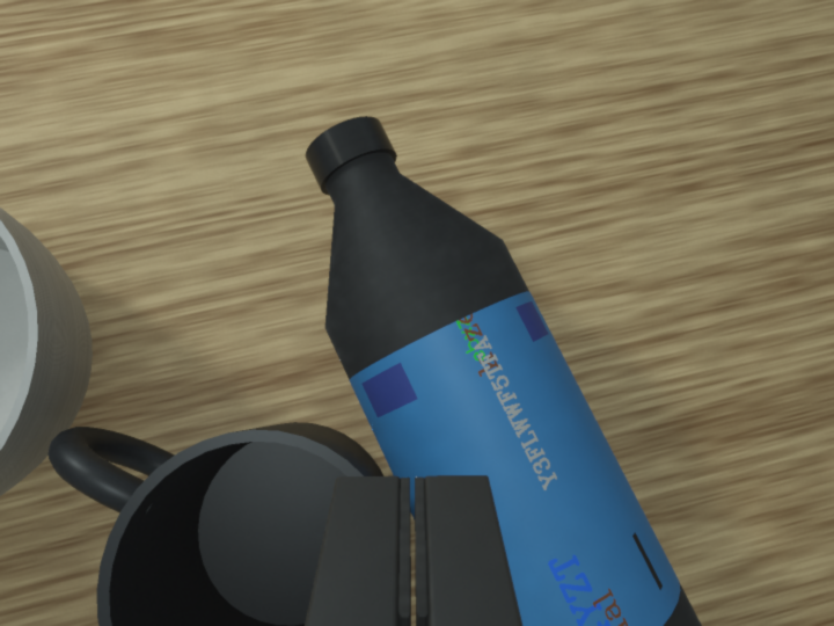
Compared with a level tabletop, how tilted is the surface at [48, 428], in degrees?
83 deg
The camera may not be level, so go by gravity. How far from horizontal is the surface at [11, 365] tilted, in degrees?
0 deg
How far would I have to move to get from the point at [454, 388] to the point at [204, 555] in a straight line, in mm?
121mm
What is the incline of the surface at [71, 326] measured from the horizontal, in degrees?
83 deg
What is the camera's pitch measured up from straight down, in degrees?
10 deg
